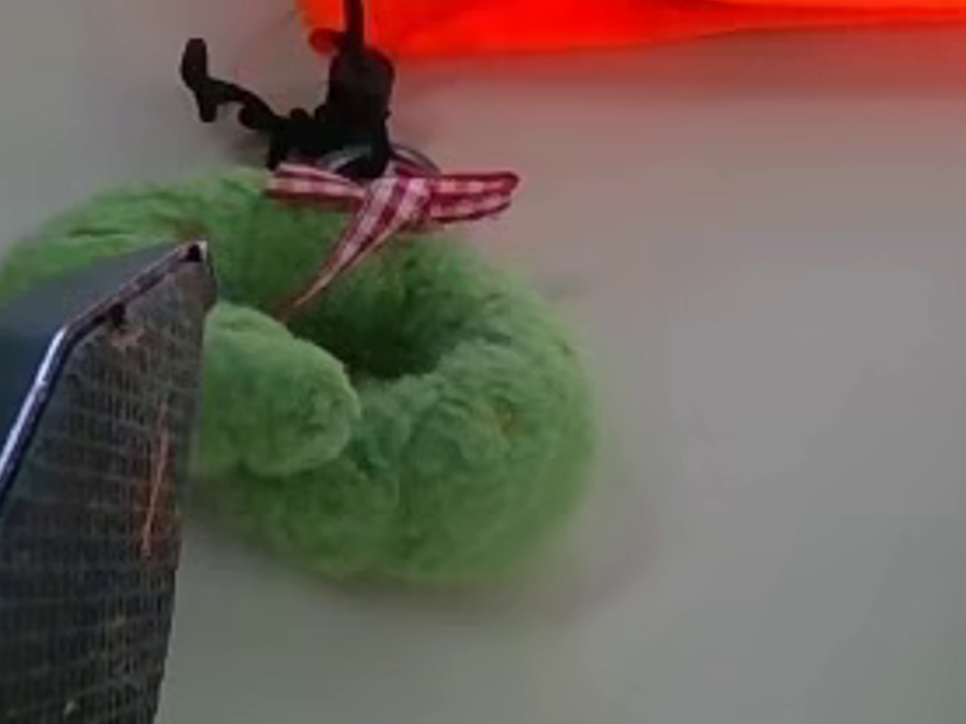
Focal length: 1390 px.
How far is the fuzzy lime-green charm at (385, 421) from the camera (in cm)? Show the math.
True size ≈ 6.2 cm
Endpoints: (154, 190), (525, 561)
Size in pixels = √((525 - 154)² + (561 - 190)²) = 525 px
Depth = focal length · true size / size in pixels = 1390 · 6.2 / 525 = 16.4 cm
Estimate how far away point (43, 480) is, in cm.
6.9
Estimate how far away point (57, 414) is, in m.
0.07
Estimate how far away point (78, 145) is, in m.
0.20
